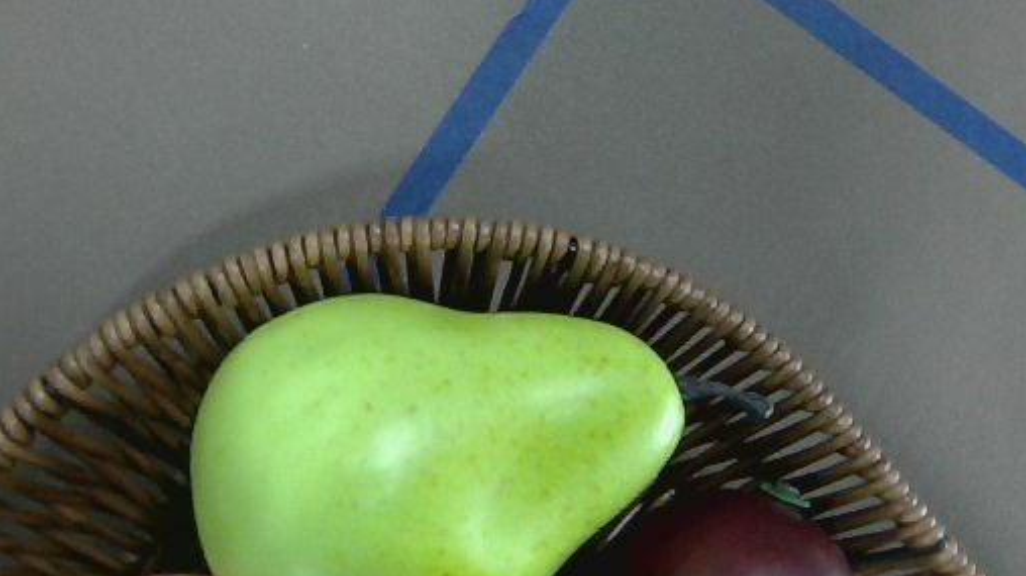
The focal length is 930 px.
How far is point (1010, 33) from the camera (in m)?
0.252
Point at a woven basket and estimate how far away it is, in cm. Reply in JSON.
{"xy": [67, 502], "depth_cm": 20.0}
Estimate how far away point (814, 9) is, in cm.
24.6
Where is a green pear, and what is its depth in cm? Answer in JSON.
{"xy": [404, 457], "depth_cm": 15.5}
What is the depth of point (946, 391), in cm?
24.9
